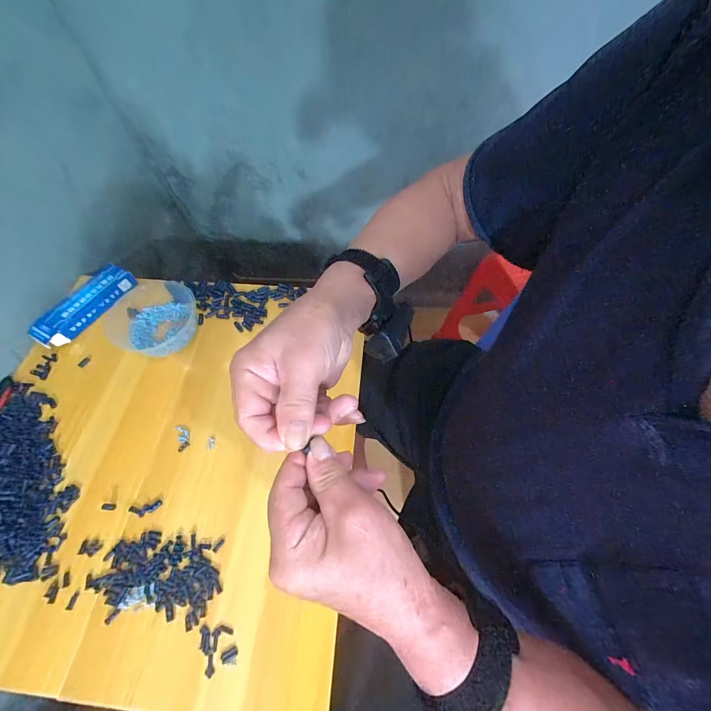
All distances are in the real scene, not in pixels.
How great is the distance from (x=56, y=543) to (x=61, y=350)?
31.1 centimetres

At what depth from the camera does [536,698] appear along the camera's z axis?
17.3cm

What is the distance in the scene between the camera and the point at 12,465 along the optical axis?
0.448m

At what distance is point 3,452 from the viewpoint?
1.495 ft

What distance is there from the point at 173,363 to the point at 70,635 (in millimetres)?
353

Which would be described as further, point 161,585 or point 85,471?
point 85,471

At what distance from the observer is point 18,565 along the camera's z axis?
40.3 centimetres

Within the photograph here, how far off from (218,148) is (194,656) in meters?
0.891

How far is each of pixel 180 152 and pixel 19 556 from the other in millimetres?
800

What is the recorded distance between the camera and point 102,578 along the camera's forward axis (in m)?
0.397

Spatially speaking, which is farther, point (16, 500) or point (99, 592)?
point (16, 500)

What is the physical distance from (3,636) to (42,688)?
0.079m

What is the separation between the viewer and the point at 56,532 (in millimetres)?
421

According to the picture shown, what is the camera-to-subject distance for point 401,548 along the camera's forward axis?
0.596ft

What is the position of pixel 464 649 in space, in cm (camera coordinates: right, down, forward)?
(5.9, 15.9, 17.2)

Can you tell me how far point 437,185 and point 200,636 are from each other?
0.565 meters

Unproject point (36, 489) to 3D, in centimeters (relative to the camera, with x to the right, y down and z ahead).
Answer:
(-44.4, 18.7, 44.2)

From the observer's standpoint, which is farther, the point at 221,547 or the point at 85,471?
the point at 85,471

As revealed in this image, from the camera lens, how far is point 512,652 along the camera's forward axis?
194mm

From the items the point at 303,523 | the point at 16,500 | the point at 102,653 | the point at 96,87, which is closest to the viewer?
the point at 303,523

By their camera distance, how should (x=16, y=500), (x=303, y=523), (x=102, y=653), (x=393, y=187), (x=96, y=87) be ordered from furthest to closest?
1. (x=393, y=187)
2. (x=96, y=87)
3. (x=16, y=500)
4. (x=102, y=653)
5. (x=303, y=523)

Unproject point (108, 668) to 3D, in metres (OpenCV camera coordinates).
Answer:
(-0.279, 0.355, 0.360)

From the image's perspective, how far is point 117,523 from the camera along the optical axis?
0.424 meters
